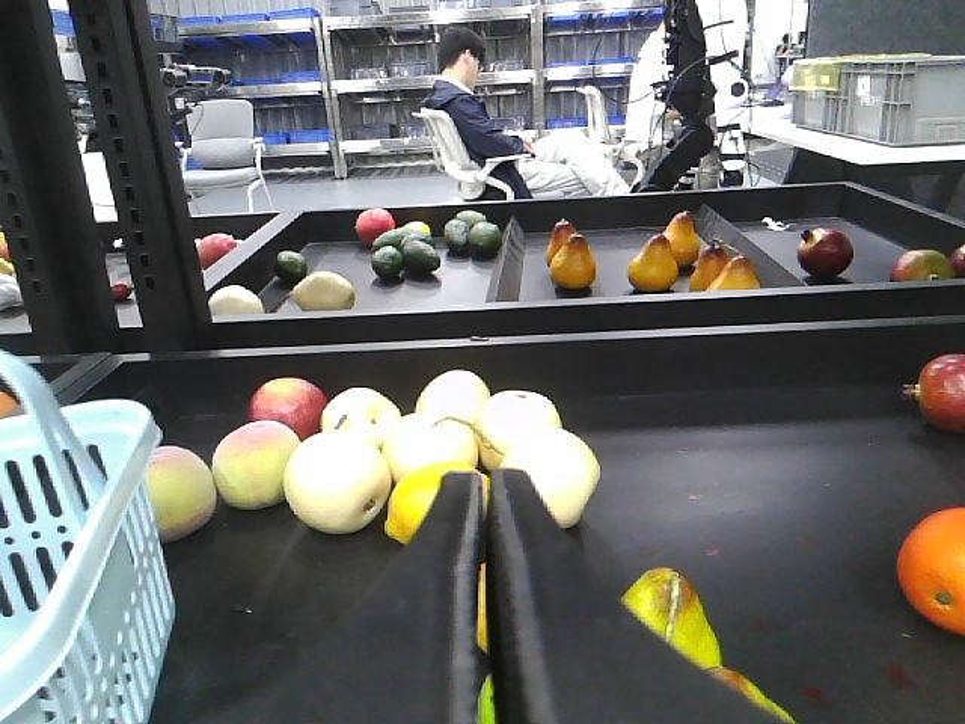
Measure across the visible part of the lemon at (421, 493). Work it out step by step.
Real size ≈ 7.2 cm
Endpoints: (385, 530), (452, 462)
Size in pixels = √((452 − 385)² + (530 − 462)²) = 95 px
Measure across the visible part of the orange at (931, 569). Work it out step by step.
Real size ≈ 6.5 cm
Endpoints: (931, 515), (931, 620)
Size in pixels = 620 − 515 = 105 px
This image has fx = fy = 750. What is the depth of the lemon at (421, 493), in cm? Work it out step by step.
Depth = focal length × real size / size in pixels = 750 × 7.2 / 95 = 56.8 cm
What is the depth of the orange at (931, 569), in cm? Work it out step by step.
Depth = focal length × real size / size in pixels = 750 × 6.5 / 105 = 46.4 cm
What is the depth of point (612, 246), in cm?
143.9
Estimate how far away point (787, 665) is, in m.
0.46
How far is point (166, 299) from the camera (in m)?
0.84
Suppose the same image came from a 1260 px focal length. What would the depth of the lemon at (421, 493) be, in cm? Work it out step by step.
Depth = focal length × real size / size in pixels = 1260 × 7.2 / 95 = 95.5 cm
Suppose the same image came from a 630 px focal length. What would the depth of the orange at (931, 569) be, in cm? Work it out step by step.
Depth = focal length × real size / size in pixels = 630 × 6.5 / 105 = 39.0 cm
